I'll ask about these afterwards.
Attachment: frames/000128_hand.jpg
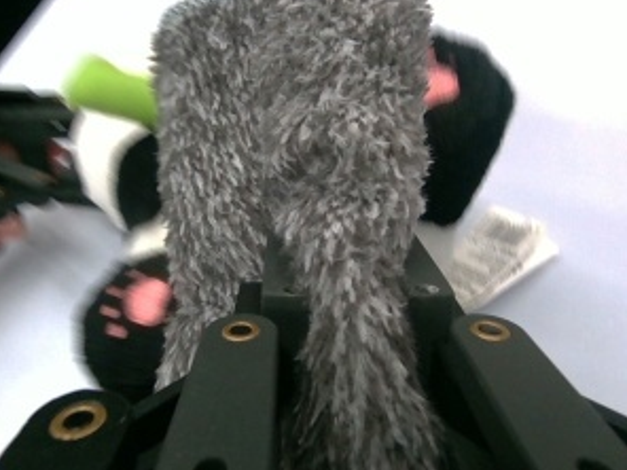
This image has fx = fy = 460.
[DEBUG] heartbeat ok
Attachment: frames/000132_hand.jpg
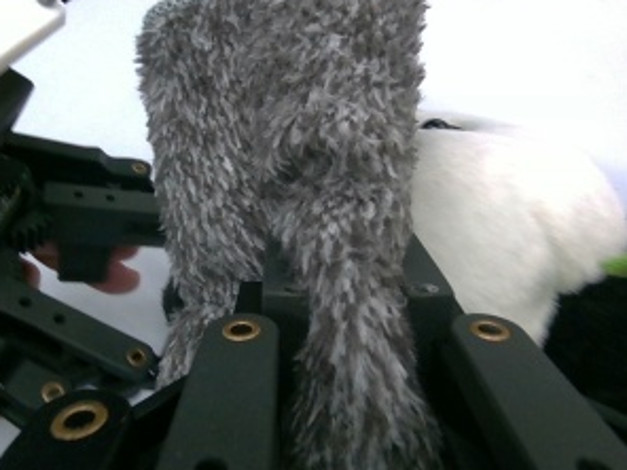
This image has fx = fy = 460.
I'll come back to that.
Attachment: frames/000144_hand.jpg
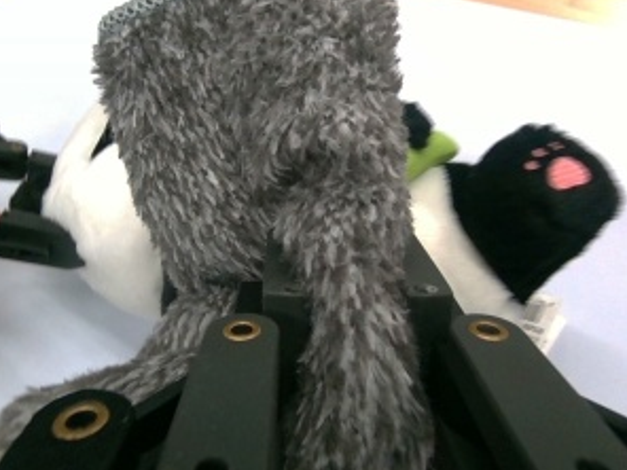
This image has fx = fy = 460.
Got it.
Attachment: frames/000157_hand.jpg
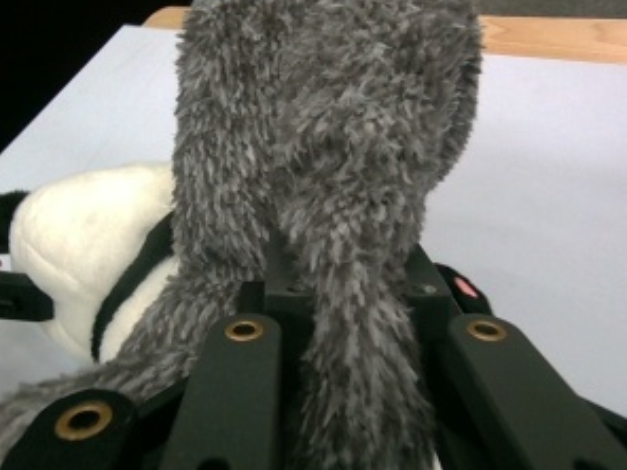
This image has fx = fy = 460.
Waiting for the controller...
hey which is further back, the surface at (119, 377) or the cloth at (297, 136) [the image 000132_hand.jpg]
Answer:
Between the surface at (119, 377) and the cloth at (297, 136), the greater distance from the camera belongs to the surface at (119, 377).
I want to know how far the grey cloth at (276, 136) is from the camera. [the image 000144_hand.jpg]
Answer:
The camera depth at the grey cloth at (276, 136) is 90 millimeters.
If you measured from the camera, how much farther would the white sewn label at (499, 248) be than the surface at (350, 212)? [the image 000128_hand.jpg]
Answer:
Relative to the camera, the white sewn label at (499, 248) is deeper than the surface at (350, 212) by 138 millimeters.
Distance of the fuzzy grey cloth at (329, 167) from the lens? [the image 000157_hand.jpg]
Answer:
The fuzzy grey cloth at (329, 167) is at a depth of 87 millimeters.
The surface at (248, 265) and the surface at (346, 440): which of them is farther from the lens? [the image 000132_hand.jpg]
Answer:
Given the surface at (248, 265) and the surface at (346, 440), the farther one from the lens is the surface at (248, 265).
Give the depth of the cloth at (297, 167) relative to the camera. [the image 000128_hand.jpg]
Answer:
The range from the camera to the cloth at (297, 167) is 89 millimeters.
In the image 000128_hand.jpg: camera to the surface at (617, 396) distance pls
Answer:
The surface at (617, 396) sits 184 millimeters from the camera.
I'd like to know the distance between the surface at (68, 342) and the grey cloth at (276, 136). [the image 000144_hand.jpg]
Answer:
The vector from the surface at (68, 342) to the grey cloth at (276, 136) has a length of 233 millimeters.
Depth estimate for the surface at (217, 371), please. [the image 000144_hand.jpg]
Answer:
The camera is separated from the surface at (217, 371) by 63 millimeters.
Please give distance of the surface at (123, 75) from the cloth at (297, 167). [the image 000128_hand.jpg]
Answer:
The Euclidean distance from the surface at (123, 75) to the cloth at (297, 167) measures 126 millimeters.
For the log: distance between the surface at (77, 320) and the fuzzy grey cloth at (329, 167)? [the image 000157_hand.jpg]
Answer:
The distance from the surface at (77, 320) to the fuzzy grey cloth at (329, 167) is 176 millimeters.
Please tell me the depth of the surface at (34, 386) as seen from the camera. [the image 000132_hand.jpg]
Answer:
Relative to the camera, the surface at (34, 386) sits at a depth of 113 millimeters.
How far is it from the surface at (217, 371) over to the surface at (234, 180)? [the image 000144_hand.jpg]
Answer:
The 3D distance between the surface at (217, 371) and the surface at (234, 180) comes to 48 millimeters.
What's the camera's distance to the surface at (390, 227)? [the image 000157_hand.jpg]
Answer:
From the lens, the surface at (390, 227) is about 83 millimeters away.
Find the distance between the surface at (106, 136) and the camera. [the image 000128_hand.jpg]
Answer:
The photo places the surface at (106, 136) at a depth of 197 millimeters.
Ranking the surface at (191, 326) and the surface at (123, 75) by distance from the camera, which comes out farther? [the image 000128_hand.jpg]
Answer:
Given the surface at (191, 326) and the surface at (123, 75), the farther one from the lens is the surface at (123, 75).
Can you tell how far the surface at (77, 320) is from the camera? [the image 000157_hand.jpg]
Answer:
Relative to the camera, the surface at (77, 320) sits at a depth of 210 millimeters.
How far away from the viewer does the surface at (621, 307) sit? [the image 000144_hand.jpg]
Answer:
The camera depth at the surface at (621, 307) is 230 millimeters.
